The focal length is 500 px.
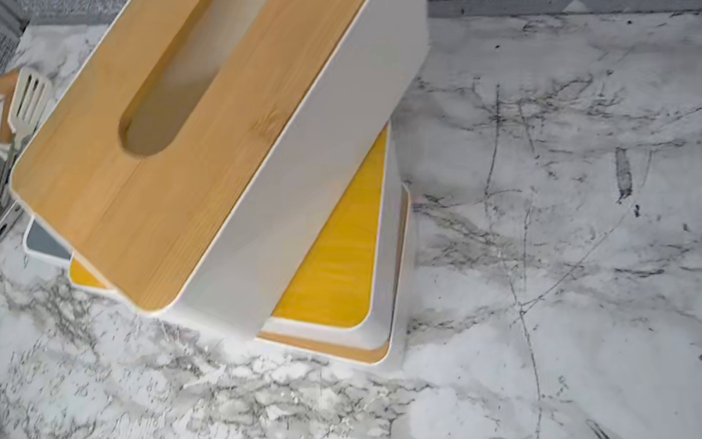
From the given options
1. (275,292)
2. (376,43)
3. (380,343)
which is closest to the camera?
(376,43)

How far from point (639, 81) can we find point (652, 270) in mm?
154

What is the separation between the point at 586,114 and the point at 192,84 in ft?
1.22

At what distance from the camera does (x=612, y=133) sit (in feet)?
1.56

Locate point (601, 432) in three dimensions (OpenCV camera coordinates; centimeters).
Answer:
(16.9, 13.9, 40.9)

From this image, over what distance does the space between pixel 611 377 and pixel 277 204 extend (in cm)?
31.1

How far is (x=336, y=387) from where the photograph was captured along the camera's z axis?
0.45 metres

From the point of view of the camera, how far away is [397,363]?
0.44m

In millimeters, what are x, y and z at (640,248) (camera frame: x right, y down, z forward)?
(213, 19, 443)

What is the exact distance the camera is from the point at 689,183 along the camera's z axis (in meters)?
0.45

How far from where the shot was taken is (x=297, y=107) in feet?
0.67

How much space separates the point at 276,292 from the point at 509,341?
24.3cm

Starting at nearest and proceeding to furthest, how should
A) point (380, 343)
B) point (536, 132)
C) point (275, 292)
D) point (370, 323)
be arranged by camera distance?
point (275, 292) < point (370, 323) < point (380, 343) < point (536, 132)

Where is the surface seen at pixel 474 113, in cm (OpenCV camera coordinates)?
(11.0, -9.5, 50.5)

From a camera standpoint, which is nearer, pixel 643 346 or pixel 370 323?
pixel 370 323

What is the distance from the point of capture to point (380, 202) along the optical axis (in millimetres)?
288

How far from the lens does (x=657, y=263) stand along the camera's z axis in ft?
1.43

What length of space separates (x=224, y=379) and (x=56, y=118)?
30.3cm

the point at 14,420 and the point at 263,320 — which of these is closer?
the point at 263,320

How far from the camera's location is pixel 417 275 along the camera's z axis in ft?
1.53

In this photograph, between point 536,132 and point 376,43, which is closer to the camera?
point 376,43

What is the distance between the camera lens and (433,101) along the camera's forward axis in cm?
51.8

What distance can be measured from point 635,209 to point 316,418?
303 millimetres
